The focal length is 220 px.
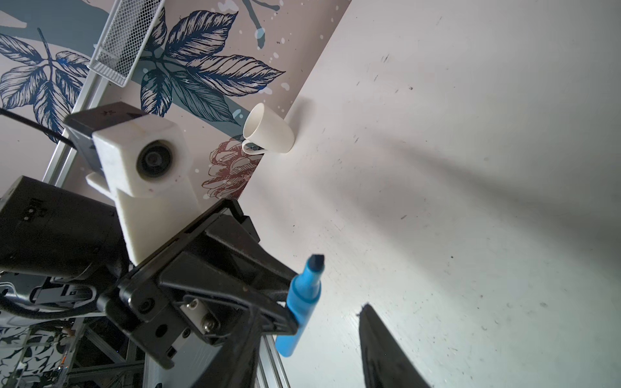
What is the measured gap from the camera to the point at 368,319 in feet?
0.273

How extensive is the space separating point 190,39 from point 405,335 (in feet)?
2.128

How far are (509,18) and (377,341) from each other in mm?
390

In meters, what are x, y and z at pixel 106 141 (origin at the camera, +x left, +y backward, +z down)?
(0.087, -0.094, -0.020)

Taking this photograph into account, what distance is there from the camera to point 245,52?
553 millimetres

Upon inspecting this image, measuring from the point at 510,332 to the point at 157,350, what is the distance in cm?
27.5

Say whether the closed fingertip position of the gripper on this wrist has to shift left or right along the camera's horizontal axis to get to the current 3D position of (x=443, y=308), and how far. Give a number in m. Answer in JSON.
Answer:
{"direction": "right", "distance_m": 0.139}

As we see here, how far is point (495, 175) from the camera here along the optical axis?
0.231 m

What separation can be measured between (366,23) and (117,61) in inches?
19.87

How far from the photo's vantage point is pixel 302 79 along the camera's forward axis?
651mm

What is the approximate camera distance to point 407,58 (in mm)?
365

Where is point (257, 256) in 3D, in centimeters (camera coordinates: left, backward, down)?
(3.2, -13.4, 3.7)

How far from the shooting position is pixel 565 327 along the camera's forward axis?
0.169 m

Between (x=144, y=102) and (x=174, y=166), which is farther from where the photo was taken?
(x=144, y=102)

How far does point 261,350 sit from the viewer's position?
38.2 centimetres

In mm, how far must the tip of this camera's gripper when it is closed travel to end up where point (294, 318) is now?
20

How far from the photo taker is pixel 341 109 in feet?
1.452

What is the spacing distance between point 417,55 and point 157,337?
452mm

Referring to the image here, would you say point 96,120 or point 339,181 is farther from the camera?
point 339,181

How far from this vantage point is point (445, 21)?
33.4 centimetres

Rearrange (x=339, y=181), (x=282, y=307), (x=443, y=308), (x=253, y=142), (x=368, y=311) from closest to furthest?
(x=368, y=311), (x=282, y=307), (x=443, y=308), (x=339, y=181), (x=253, y=142)

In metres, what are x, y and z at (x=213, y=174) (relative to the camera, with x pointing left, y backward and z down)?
(0.286, -0.652, -0.048)

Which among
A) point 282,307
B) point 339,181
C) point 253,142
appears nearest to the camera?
point 282,307

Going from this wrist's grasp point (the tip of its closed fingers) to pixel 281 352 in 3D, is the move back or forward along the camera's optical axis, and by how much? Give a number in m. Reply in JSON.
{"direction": "forward", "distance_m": 0.043}

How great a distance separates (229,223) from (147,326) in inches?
2.83

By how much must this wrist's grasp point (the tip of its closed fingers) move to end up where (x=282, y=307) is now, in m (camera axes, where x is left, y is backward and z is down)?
(0.014, -0.018, 0.006)

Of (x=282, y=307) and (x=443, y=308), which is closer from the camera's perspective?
(x=282, y=307)
